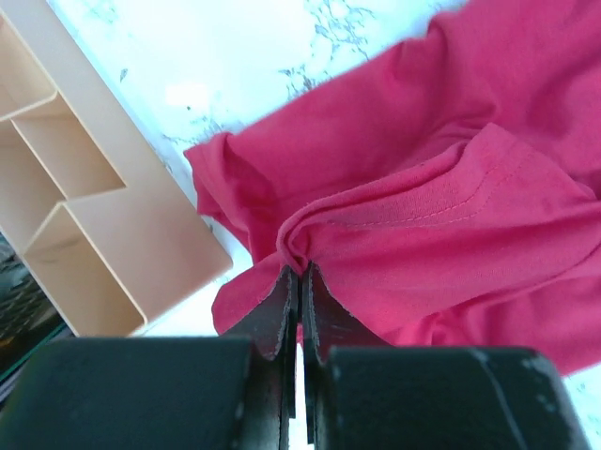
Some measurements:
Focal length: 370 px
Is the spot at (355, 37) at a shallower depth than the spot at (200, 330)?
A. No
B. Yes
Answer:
B
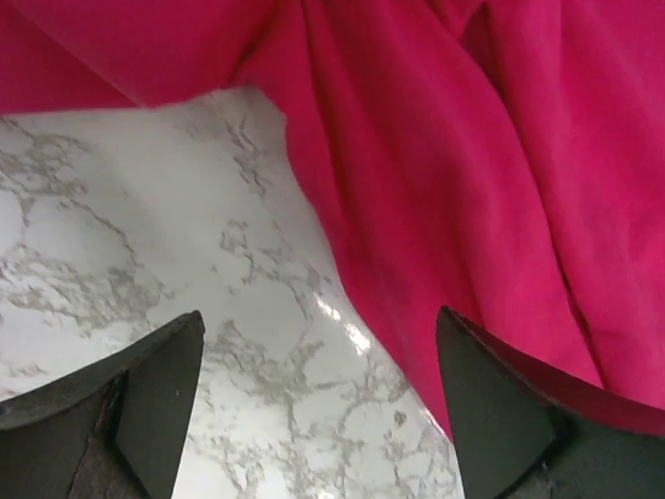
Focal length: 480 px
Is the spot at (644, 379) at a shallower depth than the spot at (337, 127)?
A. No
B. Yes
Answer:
A
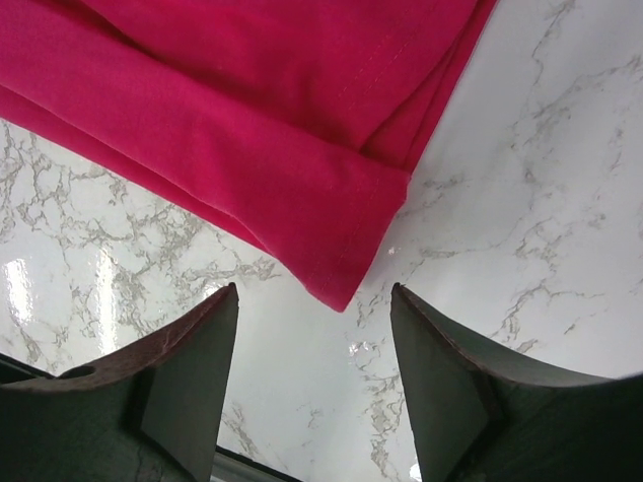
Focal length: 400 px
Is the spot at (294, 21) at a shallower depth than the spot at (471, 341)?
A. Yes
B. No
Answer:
B
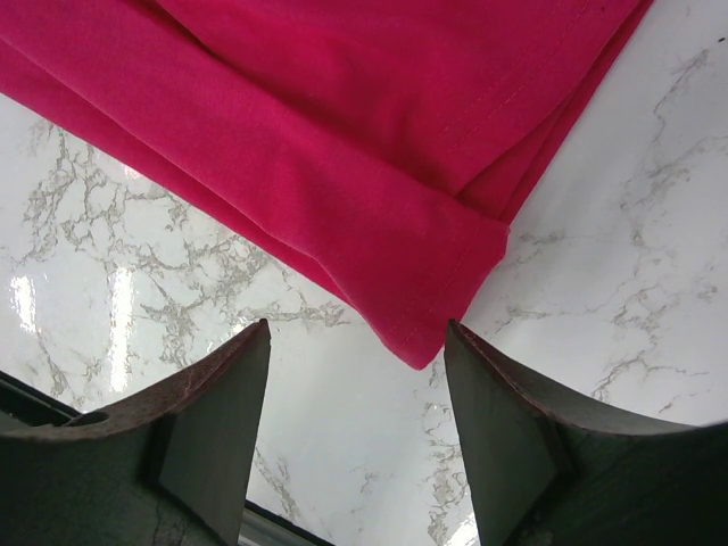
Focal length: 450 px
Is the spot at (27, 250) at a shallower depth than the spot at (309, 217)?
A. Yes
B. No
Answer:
B
